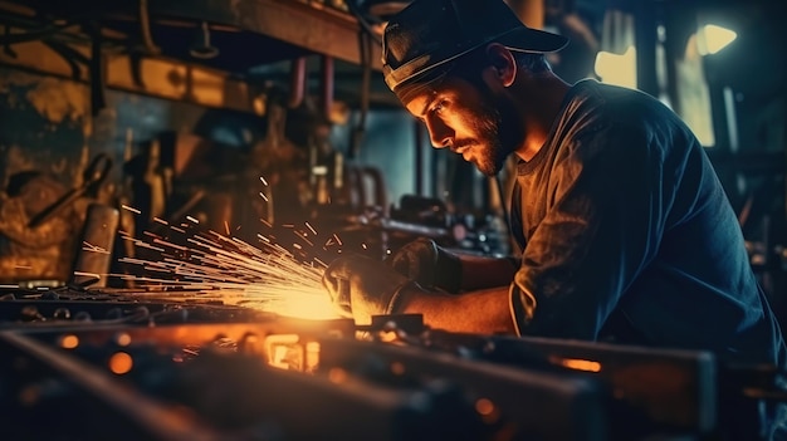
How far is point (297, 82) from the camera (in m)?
4.730
